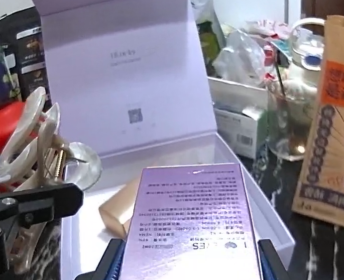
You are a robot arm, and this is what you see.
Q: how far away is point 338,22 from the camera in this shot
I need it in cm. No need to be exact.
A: 27
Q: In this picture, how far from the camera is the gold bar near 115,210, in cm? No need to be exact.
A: 34
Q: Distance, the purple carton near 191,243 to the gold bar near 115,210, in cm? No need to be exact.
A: 25
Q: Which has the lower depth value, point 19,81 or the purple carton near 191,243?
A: purple carton near 191,243
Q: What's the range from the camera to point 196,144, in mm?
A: 438
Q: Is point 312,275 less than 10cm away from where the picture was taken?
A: no
